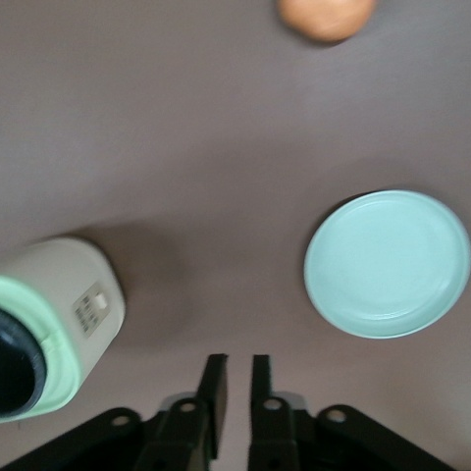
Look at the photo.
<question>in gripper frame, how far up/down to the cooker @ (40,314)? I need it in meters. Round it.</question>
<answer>0.05 m down.</answer>
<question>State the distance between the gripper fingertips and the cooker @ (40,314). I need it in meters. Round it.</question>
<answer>About 0.29 m.</answer>
